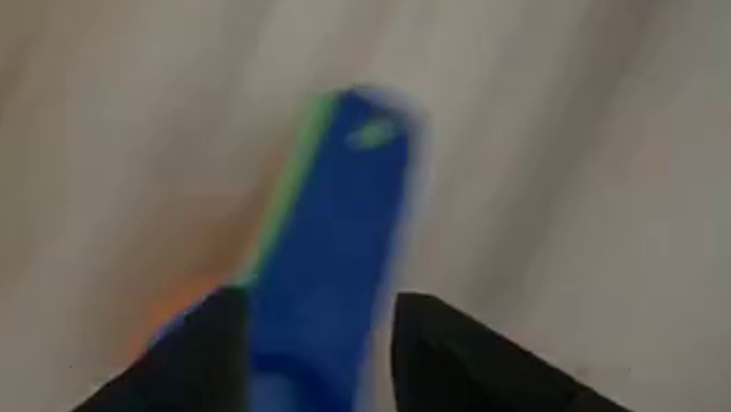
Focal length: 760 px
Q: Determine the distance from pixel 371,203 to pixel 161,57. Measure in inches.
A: 3.8
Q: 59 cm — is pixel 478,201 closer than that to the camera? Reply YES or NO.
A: YES
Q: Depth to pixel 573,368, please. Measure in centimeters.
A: 31.8
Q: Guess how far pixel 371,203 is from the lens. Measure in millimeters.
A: 212
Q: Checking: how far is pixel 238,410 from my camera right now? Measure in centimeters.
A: 9.0
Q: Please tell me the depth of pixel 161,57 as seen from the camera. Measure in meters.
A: 0.254
